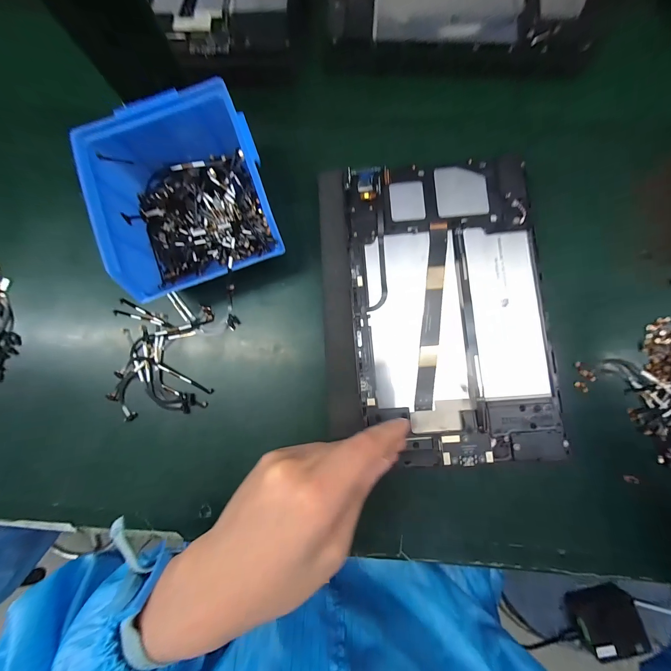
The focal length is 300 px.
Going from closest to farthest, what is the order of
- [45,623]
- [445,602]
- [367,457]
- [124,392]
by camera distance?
[367,457]
[45,623]
[445,602]
[124,392]

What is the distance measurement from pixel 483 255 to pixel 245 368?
218mm

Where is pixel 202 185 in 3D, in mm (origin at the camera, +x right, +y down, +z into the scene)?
(-113, -128, 258)

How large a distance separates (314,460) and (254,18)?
38.6 centimetres

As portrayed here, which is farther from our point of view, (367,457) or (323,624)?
(323,624)

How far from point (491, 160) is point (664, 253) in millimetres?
171

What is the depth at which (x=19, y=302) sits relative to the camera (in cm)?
27.5

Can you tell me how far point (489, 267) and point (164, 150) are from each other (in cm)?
28.4

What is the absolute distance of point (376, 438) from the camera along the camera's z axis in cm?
16.3

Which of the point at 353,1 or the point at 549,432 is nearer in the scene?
the point at 549,432

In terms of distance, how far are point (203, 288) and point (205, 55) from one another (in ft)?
0.706

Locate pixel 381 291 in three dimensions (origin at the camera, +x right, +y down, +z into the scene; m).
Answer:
(0.037, -0.036, 0.242)

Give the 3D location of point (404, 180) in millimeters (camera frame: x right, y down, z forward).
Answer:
(58, -130, 252)

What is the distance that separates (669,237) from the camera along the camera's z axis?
264mm

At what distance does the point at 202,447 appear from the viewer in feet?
0.847

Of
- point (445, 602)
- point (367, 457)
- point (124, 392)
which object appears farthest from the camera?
point (124, 392)

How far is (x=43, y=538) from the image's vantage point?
55.0cm

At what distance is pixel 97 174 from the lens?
0.743ft

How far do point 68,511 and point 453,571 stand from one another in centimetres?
35.1

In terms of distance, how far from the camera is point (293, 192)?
268mm

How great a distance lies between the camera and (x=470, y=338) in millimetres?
232

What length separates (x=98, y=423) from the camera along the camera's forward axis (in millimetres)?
277
